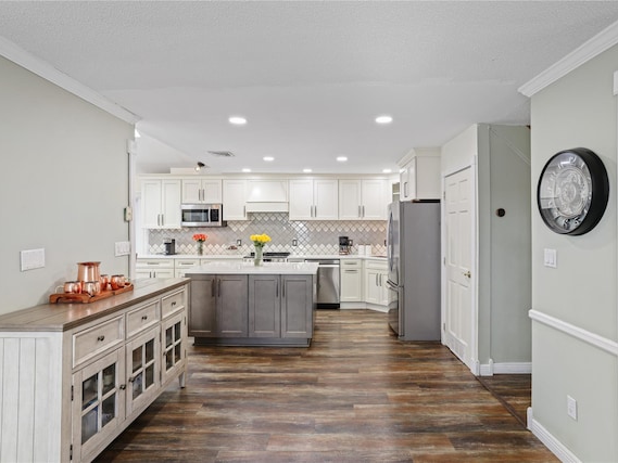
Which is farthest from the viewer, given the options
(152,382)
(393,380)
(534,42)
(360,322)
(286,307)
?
(360,322)

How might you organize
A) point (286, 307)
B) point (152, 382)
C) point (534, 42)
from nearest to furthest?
point (534, 42) < point (152, 382) < point (286, 307)

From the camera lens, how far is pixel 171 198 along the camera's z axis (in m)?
6.76

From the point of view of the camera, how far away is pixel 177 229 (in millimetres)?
7028

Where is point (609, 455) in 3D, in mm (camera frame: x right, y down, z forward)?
(1526, 1140, 1811)

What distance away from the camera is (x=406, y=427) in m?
2.57

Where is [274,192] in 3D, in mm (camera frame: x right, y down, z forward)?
(-623, -710, 6738)

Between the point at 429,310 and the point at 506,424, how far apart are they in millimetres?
2015

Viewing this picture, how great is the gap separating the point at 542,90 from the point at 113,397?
132 inches

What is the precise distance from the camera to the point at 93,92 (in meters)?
2.78

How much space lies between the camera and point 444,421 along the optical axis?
265cm

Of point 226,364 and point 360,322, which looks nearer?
point 226,364

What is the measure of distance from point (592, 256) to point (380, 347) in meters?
2.79

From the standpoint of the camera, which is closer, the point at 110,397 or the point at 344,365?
the point at 110,397

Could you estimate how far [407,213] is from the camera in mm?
4555

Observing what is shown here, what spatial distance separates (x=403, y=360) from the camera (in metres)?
3.90

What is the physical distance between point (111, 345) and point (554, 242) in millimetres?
2782

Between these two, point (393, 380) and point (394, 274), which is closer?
point (393, 380)

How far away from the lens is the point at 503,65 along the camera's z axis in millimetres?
2246

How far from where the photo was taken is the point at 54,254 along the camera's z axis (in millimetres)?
2478

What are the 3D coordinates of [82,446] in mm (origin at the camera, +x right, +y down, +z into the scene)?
(-1168, 1110, 1955)

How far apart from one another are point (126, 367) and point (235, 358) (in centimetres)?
180

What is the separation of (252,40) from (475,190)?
98.5 inches
